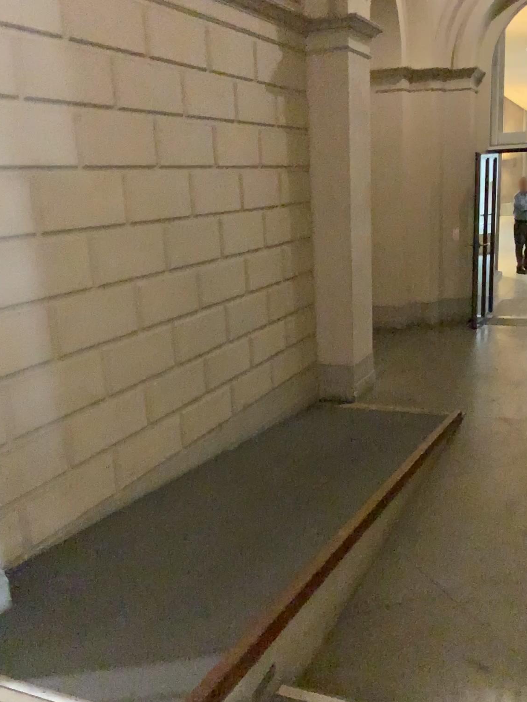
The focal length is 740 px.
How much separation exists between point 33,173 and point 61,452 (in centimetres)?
126

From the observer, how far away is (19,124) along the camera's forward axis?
3.17 m

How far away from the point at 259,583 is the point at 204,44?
319 cm

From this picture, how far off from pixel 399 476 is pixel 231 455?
1.15 m

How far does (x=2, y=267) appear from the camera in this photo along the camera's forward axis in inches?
122

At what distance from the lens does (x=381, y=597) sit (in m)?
3.44

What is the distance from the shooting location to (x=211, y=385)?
15.7 ft

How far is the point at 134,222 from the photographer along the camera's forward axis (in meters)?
3.95

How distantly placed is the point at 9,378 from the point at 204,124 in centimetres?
217

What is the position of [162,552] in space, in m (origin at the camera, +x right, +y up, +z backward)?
(-0.46, -0.92, -3.36)

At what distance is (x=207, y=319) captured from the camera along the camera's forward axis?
15.4 feet

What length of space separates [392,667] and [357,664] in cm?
14

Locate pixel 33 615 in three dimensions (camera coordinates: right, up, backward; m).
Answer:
(-0.87, -1.00, -2.81)

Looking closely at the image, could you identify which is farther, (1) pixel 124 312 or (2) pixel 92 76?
(1) pixel 124 312

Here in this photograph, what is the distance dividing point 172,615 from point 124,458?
1.33 m

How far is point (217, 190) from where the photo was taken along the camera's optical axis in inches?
186

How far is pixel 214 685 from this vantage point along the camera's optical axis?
2241mm

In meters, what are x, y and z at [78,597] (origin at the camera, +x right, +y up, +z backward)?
(-0.73, -0.98, -2.94)

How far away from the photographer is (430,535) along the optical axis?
13.1 ft
